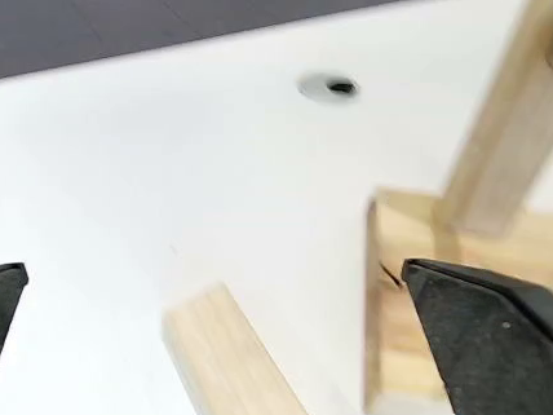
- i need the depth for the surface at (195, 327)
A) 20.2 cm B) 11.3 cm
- A
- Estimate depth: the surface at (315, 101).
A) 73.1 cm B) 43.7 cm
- B
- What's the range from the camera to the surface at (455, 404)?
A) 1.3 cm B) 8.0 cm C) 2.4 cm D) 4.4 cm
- B
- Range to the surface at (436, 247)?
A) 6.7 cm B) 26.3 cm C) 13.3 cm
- B
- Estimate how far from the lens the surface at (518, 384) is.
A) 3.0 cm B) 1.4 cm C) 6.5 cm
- C
